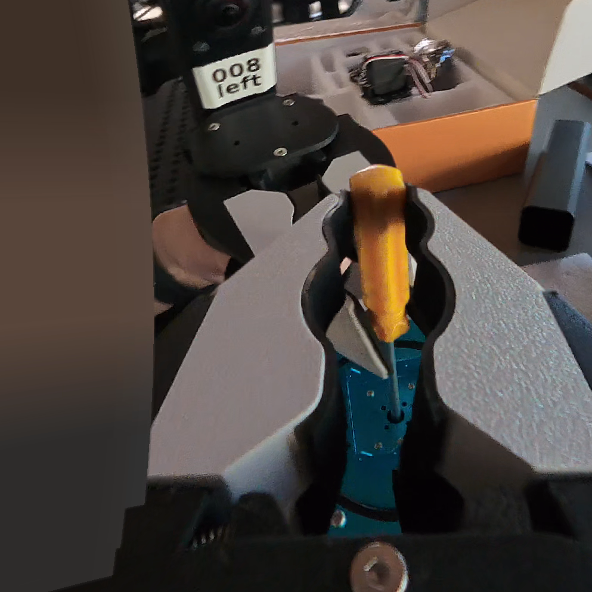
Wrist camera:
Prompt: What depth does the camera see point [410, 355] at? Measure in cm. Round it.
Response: 24 cm

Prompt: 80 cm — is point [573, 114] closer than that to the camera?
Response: yes

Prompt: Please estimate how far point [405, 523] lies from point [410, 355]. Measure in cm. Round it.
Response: 8 cm

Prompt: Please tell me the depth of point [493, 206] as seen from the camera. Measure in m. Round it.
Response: 0.44 m

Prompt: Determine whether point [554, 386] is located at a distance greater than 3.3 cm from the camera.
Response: yes

